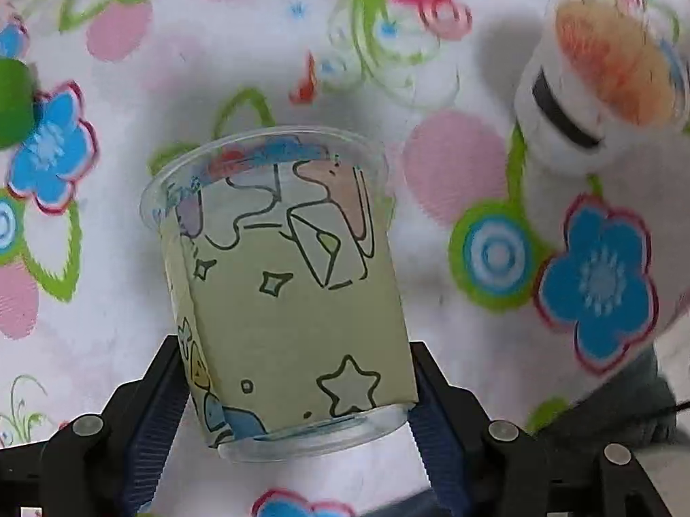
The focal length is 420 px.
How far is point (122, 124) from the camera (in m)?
0.237
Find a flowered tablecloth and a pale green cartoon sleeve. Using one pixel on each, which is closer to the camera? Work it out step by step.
Flowered tablecloth: pixel (220, 48), depth ≈ 22.9 cm
Pale green cartoon sleeve: pixel (288, 300), depth ≈ 8.6 cm
Depths: 8.6 < 22.9
Closer: pale green cartoon sleeve
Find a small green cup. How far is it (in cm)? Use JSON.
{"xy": [0, 106], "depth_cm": 21.1}
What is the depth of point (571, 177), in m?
0.188
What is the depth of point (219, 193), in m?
0.093
